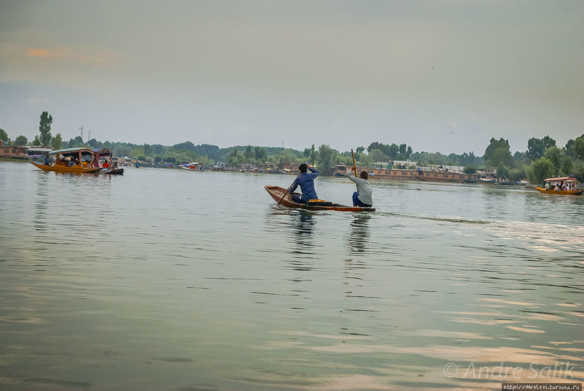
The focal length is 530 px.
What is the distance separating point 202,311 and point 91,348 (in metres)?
1.75

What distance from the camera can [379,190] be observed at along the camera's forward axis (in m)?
65.2

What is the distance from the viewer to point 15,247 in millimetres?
10883

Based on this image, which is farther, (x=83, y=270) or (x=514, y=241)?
(x=514, y=241)

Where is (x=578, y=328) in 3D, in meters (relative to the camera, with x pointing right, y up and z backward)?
(3.56, -1.66, -6.59)

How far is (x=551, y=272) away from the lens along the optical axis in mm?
11078

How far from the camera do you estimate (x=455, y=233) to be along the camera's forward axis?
1797cm

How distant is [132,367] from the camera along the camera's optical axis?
4.70 meters

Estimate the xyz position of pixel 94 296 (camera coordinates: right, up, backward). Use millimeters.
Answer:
(-2673, -1362, -7168)

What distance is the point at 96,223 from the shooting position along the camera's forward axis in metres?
16.1

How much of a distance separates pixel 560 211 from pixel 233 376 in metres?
36.7

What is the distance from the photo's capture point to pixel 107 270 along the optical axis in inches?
356

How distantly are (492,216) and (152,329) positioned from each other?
25.7m

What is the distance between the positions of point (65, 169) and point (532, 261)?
61.7m

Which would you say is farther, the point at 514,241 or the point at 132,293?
the point at 514,241

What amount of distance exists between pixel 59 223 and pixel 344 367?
1300 cm

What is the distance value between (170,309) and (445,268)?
6.24 m

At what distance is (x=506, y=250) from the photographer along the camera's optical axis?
14.3 meters

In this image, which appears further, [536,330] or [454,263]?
[454,263]

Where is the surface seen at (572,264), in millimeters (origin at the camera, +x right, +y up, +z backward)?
(6516, -1601, -12328)

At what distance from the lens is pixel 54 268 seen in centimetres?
891

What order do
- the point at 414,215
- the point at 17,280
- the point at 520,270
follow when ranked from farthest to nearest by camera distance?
1. the point at 414,215
2. the point at 520,270
3. the point at 17,280

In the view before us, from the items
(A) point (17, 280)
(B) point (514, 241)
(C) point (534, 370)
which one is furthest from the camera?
(B) point (514, 241)
